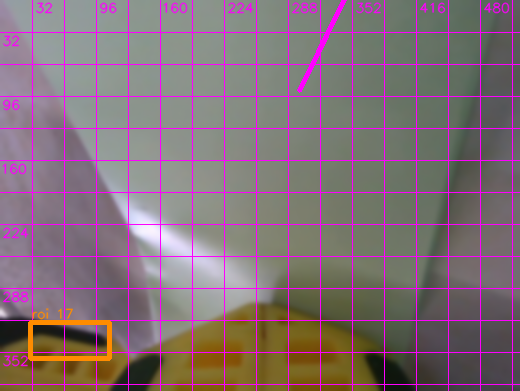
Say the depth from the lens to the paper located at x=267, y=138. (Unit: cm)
approx. 7.4 cm
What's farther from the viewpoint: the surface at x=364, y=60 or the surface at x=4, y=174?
the surface at x=4, y=174
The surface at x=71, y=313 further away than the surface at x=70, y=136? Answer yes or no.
yes
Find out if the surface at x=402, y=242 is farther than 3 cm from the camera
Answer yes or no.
yes
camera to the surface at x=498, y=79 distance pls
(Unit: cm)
approx. 4.5 cm
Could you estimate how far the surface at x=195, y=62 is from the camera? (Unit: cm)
approx. 8.1 cm
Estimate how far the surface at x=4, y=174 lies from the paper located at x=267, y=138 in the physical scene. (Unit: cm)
approx. 26.2 cm
